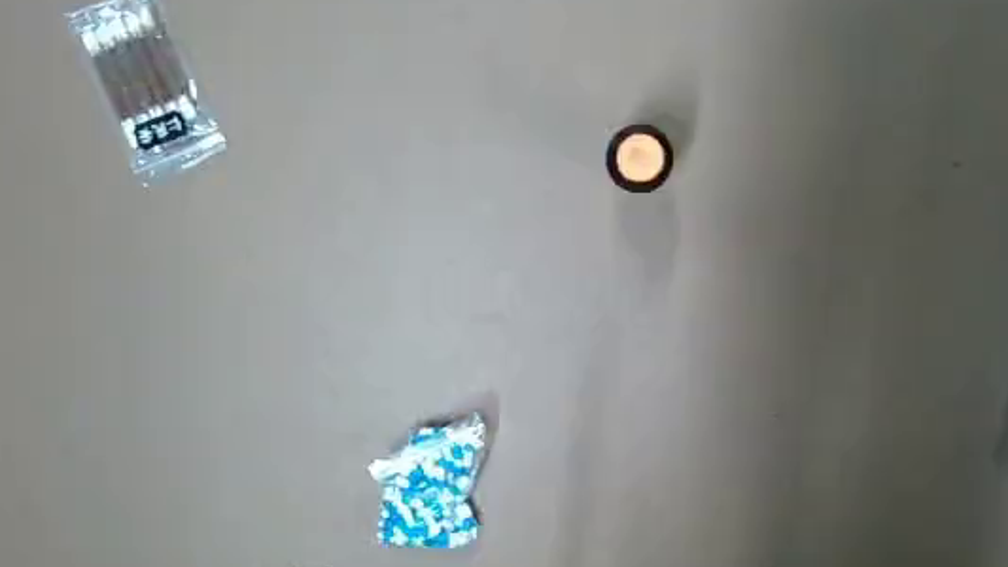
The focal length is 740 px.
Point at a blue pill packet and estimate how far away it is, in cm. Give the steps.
Pixel: (432, 482)
Opposite edges: (428, 426), (428, 547)
Size in pixels = 547 - 426 = 121 px
Actual size ~ 10.4 cm
Depth = focal length * actual size / size in pixels = 740 * 10.4 / 121 = 63.6 cm
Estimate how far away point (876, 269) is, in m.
0.559
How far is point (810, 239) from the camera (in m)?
0.556
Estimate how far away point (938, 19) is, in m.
0.516
